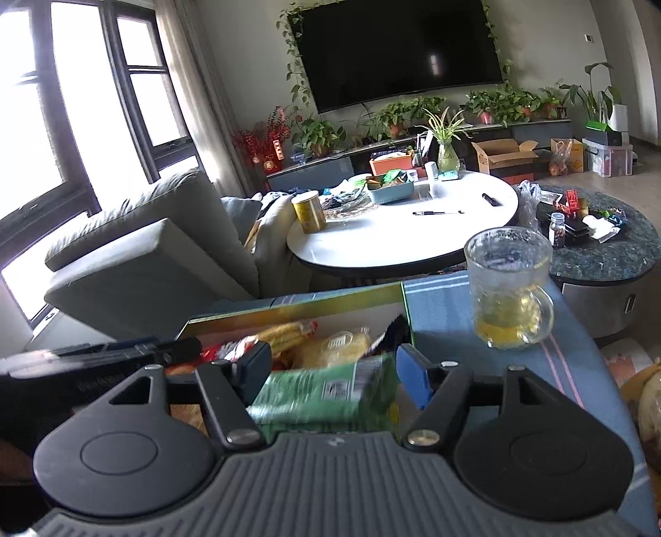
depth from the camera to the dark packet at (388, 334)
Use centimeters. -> 23.3
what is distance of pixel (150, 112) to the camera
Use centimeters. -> 163.1
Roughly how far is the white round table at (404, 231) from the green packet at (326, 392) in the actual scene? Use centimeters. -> 65.3
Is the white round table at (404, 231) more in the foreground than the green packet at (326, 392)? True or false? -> False
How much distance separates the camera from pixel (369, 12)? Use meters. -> 1.686
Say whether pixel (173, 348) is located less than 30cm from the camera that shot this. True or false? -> True
